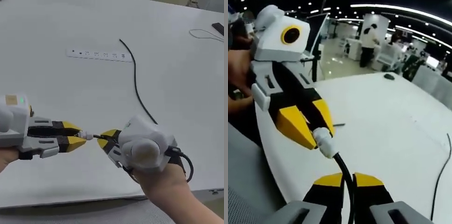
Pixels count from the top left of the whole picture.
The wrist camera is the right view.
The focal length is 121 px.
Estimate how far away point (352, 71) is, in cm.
303.2
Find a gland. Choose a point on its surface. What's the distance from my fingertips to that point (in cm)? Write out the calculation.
Where the fingertips would meet: at (347, 170), depth ~ 12.5 cm
Gland: at (322, 141), depth ~ 11.1 cm
Forward = object depth - fingertip depth = 11.1 - 12.5 = -1.4 cm
Right of the fingertips ~ -2.4 cm
Down from the fingertips ~ -3.7 cm
Distance = sqrt(forward**2 + right**2 + down**2) = sqrt((-1.4)**2 + (-2.4)**2 + (-3.7)**2) = 4.6 cm
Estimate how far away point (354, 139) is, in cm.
37.8
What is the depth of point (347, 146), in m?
0.35
